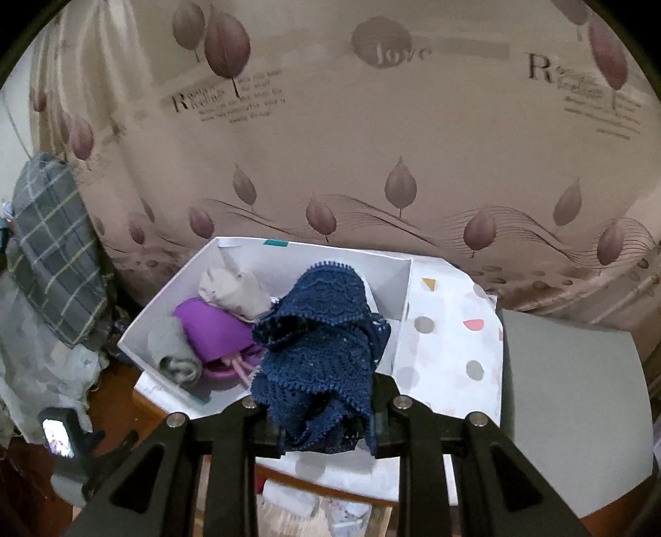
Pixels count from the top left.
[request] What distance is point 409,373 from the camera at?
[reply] Measured from the camera, point 409,373 is 30.0 centimetres away.
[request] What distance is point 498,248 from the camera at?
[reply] Measured from the camera, point 498,248 is 38.1 centimetres away.
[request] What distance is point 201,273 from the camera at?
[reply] Measured from the camera, point 201,273 is 34.7 centimetres away.
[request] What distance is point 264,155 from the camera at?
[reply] Measured from the camera, point 264,155 is 39.5 centimetres away.
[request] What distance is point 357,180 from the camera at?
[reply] Measured from the camera, point 357,180 is 39.1 centimetres away.
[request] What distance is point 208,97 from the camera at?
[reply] Measured from the camera, point 208,97 is 31.9 centimetres away.
